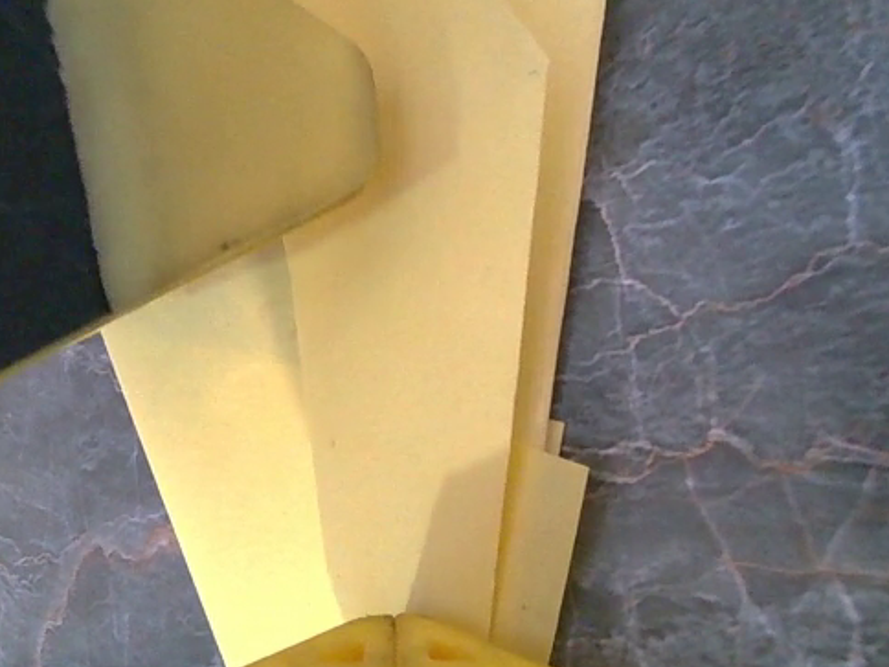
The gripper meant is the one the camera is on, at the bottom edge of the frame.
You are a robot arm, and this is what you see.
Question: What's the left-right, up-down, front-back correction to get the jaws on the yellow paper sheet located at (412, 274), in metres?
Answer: Right by 0.001 m, then up by 0.044 m, then forward by 0.024 m

